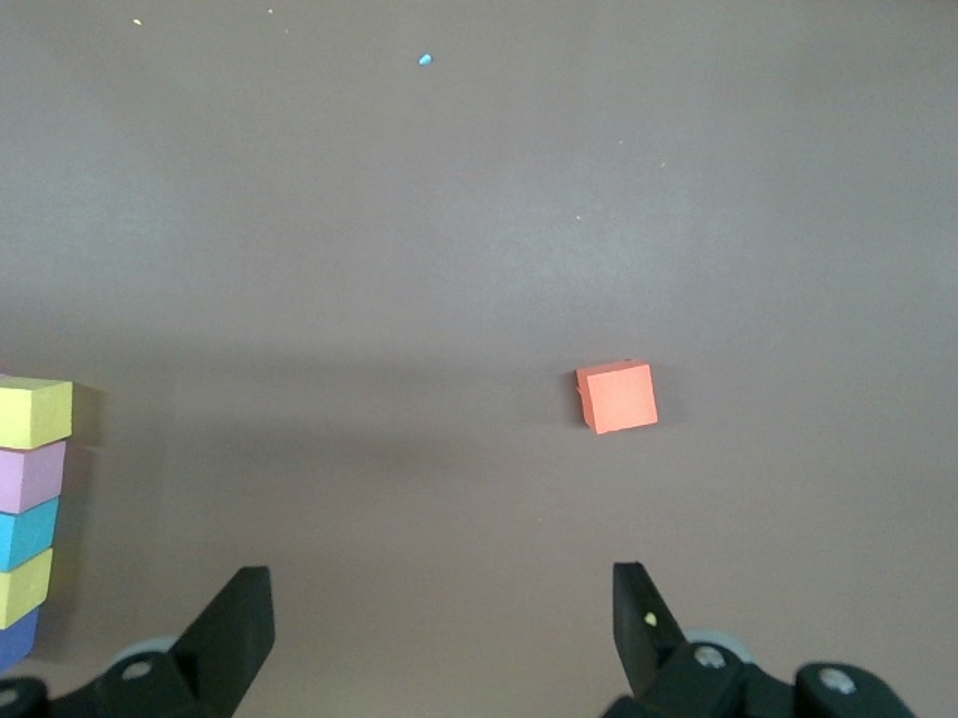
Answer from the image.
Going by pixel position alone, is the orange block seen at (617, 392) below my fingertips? No
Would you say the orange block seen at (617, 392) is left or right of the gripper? Right
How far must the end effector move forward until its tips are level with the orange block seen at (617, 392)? 0.396m
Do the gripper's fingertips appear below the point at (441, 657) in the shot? No
